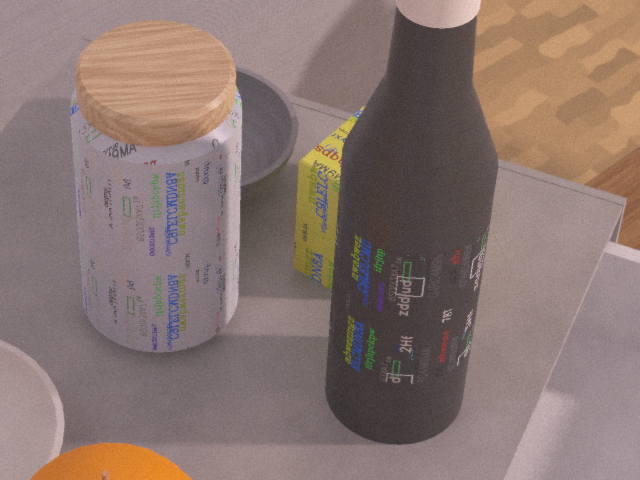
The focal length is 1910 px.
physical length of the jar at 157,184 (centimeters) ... 14.6
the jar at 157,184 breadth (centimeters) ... 6.8
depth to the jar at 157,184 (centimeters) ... 75.6
